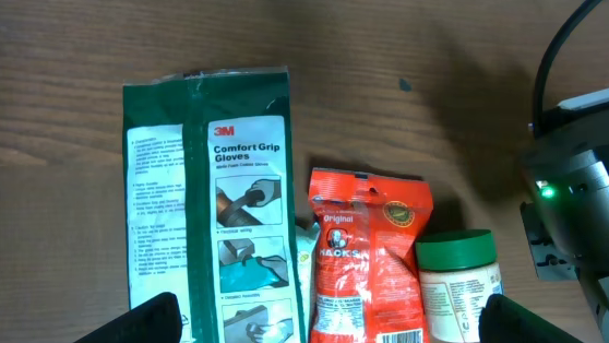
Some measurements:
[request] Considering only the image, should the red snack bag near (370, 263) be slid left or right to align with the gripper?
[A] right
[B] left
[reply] B
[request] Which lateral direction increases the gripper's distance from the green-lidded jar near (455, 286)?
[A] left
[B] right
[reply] A
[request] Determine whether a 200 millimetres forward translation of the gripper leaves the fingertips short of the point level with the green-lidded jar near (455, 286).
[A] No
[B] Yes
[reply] A
